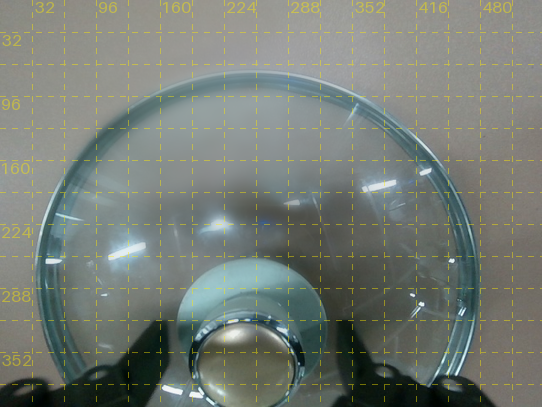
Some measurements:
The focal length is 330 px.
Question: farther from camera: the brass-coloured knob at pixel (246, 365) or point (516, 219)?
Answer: Point (516, 219).

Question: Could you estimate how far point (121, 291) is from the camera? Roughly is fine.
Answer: 186 millimetres.

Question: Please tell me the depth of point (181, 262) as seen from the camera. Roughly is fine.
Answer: 183 millimetres.

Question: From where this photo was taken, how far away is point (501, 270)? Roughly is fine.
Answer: 179 millimetres.

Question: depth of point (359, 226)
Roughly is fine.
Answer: 178 millimetres.

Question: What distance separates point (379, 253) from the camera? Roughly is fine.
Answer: 179 millimetres.

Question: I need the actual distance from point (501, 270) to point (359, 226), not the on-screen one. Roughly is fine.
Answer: 83 millimetres.

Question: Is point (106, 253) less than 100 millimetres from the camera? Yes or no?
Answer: No.

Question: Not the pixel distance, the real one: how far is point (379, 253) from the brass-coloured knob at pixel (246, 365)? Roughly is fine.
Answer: 96 millimetres.

